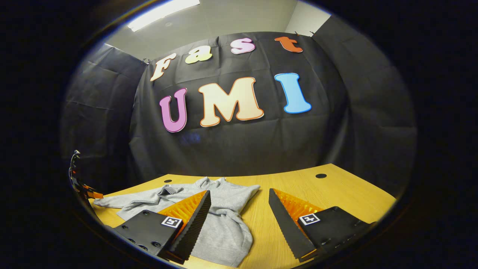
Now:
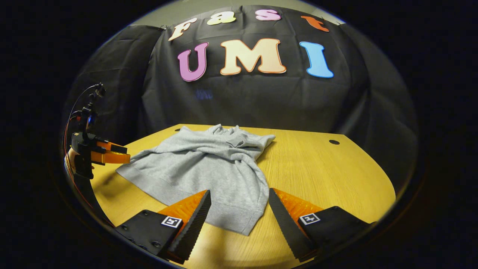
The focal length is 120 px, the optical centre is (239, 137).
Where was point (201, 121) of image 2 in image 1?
[189, 172]
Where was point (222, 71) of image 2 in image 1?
[202, 123]
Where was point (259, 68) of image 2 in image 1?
[237, 115]
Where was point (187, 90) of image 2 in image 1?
[172, 141]
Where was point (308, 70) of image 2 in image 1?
[285, 108]
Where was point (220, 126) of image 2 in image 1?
[206, 179]
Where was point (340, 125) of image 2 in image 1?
[324, 158]
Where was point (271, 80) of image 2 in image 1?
[251, 127]
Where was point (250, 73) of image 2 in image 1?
[228, 122]
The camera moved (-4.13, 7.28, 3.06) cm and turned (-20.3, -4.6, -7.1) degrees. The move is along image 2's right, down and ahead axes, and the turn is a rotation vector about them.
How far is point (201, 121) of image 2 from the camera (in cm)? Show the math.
Same point in image 1: (189, 172)
Lens distortion: too large to triangulate
Estimated depth ≈ 78.3 cm
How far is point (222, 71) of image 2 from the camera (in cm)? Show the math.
Same point in image 1: (202, 123)
Lens distortion: too large to triangulate
Estimated depth ≈ 61.1 cm
